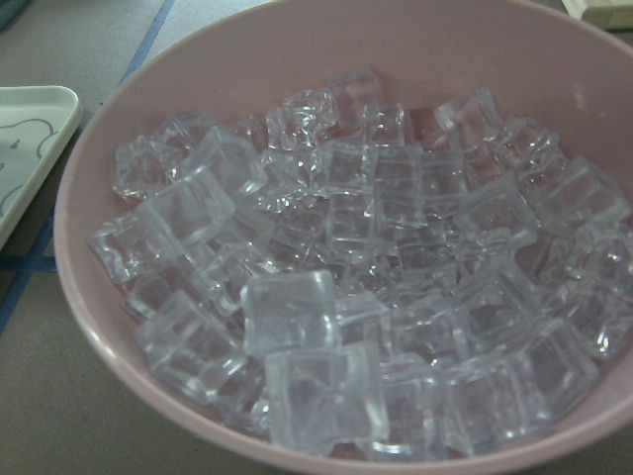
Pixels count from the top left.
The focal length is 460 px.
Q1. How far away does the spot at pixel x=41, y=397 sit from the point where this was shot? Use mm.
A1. The spot at pixel x=41, y=397 has a depth from the camera of 208 mm.

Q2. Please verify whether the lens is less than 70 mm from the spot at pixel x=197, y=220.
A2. no

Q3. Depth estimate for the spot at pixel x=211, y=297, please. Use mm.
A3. The depth of the spot at pixel x=211, y=297 is 148 mm.

